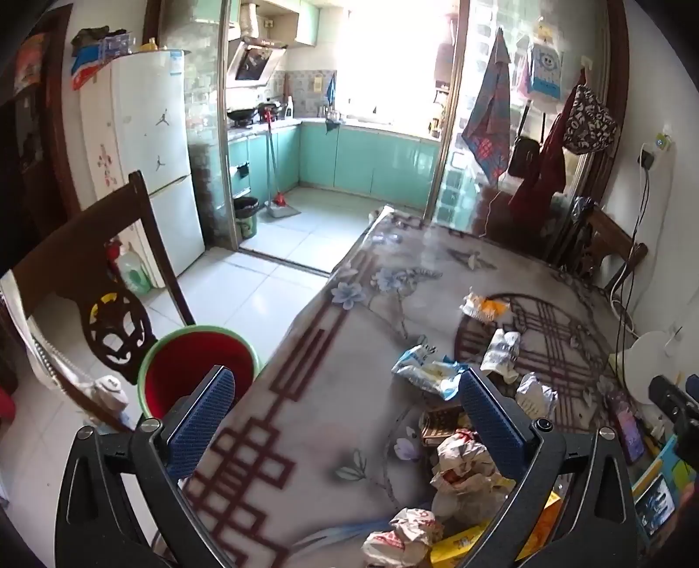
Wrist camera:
Of the point at (342, 185) and the point at (282, 424), the one with the larger depth is the point at (342, 185).
The actual distance between the point at (342, 185) and the point at (282, 424) is close to 271.0 centimetres.
Checking the point at (196, 267) against the point at (372, 362), the farther from the camera turns out to be the point at (196, 267).
The camera is separated from the point at (332, 97) by 253.8 centimetres.
From the point at (504, 318) to the point at (332, 97) it is 310.3 centimetres.
